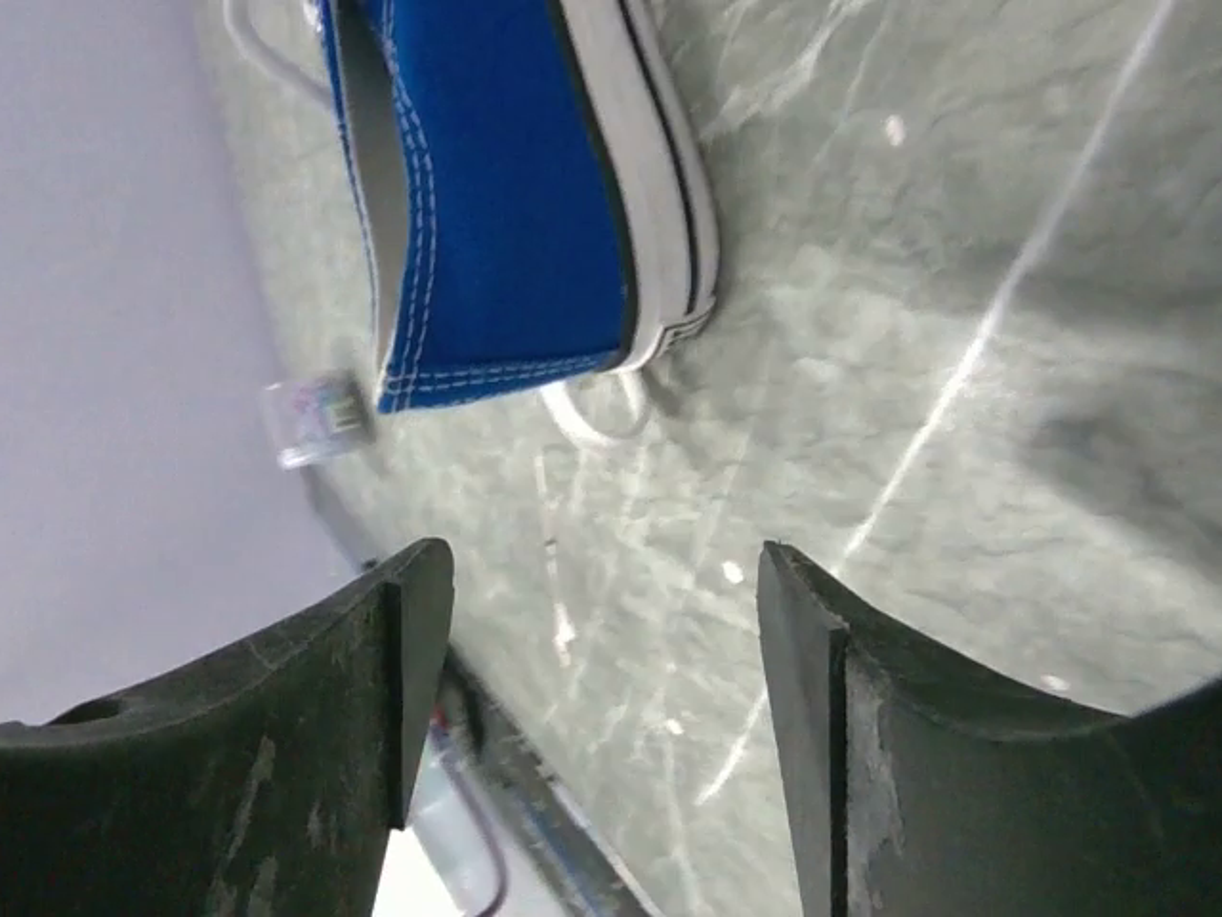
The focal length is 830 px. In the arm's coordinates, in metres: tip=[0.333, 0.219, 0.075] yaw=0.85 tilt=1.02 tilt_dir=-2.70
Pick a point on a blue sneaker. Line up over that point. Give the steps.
Blue sneaker: at (545, 253)
Going straight down, the gripper lands at: (865, 453)
Offset right in the image ≈ -0.058 m
Offset up in the image ≈ 0.038 m
Image right, in the arm's axes = (cos(yaw), sin(yaw)) = (cos(0.85), sin(0.85)) = (0.660, 0.751)
Image up, in the arm's axes = (-sin(yaw), cos(yaw)) = (-0.751, 0.660)
Move = offset right · image right + offset up · image up = -0.058 · (0.660, 0.751) + 0.038 · (-0.751, 0.660) = (-0.067, -0.018) m
Target = tip + move = (0.333, 0.219) + (-0.067, -0.018) = (0.266, 0.201) m
Distance to move = √((-0.067)² + (-0.018)²) = 0.069 m
Lined up already (within 0.02 m)? 0.069 ≥ 0.02, so no
